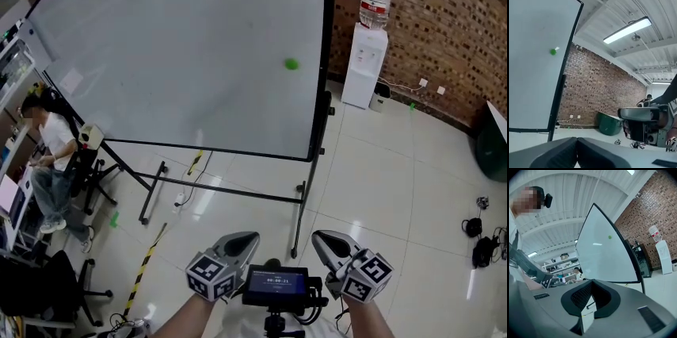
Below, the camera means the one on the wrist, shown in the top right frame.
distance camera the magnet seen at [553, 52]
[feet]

1.5 feet

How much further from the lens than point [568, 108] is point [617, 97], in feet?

5.2 feet

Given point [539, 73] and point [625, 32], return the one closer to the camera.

Point [539, 73]

